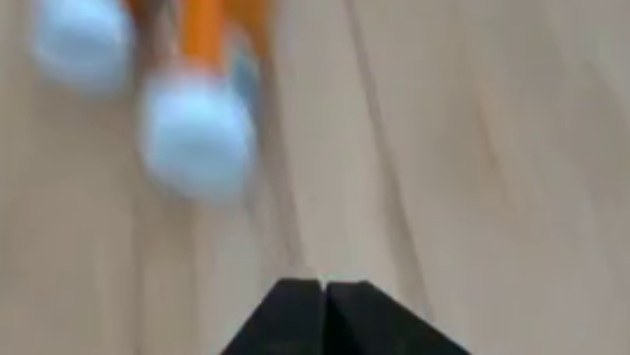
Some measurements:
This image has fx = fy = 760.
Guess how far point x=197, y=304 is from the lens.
12.2 inches
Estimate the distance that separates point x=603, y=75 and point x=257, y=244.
7.2 inches
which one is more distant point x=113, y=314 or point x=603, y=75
point x=603, y=75
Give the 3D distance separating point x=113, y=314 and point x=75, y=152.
3.3 inches
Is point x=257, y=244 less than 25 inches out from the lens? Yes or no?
yes
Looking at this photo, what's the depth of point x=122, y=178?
13.4 inches
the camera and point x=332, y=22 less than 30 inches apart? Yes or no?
yes
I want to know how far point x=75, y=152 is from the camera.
13.6 inches
